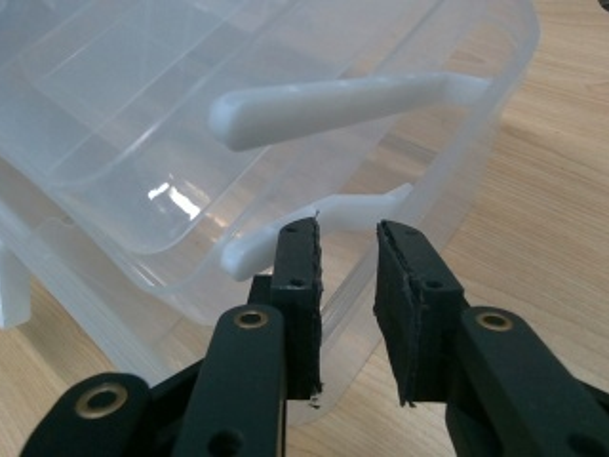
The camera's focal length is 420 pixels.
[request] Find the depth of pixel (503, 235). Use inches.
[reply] 8.4 in.
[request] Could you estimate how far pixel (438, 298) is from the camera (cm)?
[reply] 7.4 cm.
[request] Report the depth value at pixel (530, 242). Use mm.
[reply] 209 mm.
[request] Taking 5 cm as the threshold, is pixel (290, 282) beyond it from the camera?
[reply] Yes.
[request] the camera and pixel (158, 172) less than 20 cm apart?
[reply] No.
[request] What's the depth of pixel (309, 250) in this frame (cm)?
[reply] 9.1 cm.
